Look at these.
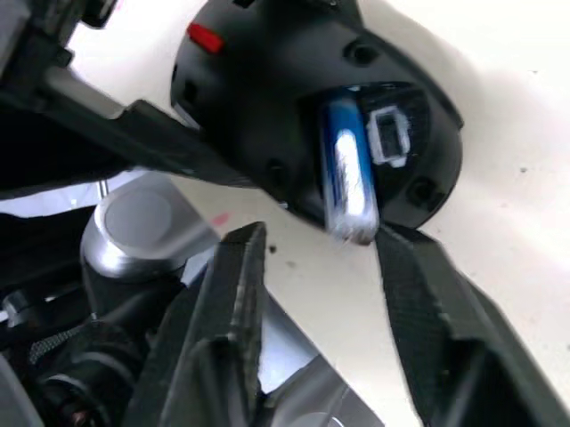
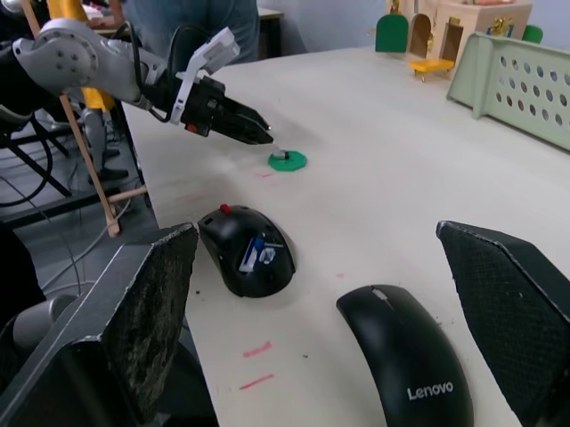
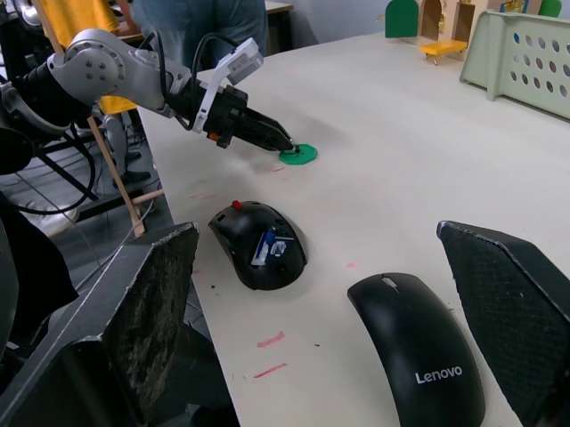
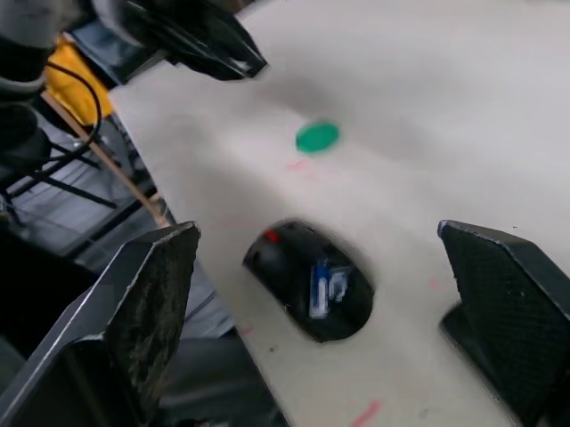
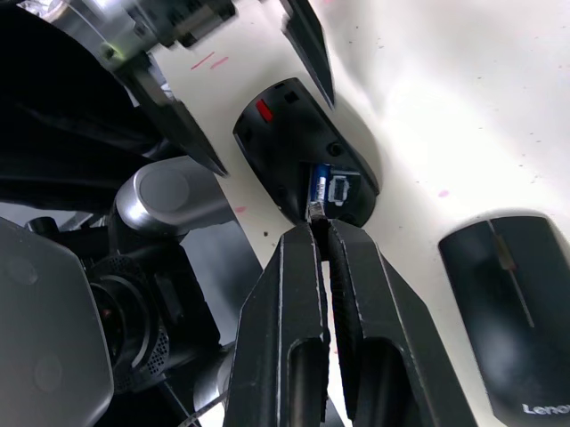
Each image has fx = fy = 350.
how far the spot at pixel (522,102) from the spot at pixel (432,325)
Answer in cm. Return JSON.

{"estimate_cm": 17.7}

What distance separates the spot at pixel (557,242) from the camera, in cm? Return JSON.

{"estimate_cm": 17.2}

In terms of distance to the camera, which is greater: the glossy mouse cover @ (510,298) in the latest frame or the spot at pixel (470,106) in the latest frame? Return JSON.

{"estimate": "spot at pixel (470,106) in the latest frame"}

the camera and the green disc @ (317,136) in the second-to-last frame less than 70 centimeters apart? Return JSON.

{"estimate": true}

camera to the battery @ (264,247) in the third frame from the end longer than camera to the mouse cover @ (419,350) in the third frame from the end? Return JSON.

{"estimate": true}

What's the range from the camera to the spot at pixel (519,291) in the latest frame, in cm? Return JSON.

{"estimate_cm": 16.4}

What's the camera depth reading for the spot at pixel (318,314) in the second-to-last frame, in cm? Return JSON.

{"estimate_cm": 21.9}

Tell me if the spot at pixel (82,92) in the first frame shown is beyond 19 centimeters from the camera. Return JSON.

{"estimate": false}

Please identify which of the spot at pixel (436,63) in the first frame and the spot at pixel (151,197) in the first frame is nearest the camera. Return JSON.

{"estimate": "spot at pixel (436,63) in the first frame"}

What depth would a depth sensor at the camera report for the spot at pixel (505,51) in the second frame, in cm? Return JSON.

{"estimate_cm": 44.6}

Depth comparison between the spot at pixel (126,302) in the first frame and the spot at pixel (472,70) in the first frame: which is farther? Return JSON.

{"estimate": "spot at pixel (126,302) in the first frame"}

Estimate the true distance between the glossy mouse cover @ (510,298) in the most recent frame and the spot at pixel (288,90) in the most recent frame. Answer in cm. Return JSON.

{"estimate_cm": 16.9}

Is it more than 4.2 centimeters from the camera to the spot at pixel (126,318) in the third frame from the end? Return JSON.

{"estimate": true}

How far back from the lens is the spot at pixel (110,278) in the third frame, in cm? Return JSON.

{"estimate_cm": 6.5}

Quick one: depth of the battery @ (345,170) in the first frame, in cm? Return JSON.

{"estimate_cm": 9.6}

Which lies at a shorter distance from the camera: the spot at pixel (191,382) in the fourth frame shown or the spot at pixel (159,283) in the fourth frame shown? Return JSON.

{"estimate": "spot at pixel (159,283) in the fourth frame shown"}

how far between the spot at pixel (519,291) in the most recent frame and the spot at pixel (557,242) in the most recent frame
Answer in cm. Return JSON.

{"estimate_cm": 3.5}

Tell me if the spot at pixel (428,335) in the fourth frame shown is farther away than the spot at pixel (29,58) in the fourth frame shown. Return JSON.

{"estimate": false}

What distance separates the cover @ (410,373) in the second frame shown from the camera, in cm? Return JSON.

{"estimate_cm": 19.3}

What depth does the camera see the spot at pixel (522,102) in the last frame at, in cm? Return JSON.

{"estimate_cm": 18.3}

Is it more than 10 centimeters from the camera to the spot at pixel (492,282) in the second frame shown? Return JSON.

{"estimate": false}

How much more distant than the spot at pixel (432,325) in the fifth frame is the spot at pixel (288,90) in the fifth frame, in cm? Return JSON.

{"estimate_cm": 15.4}

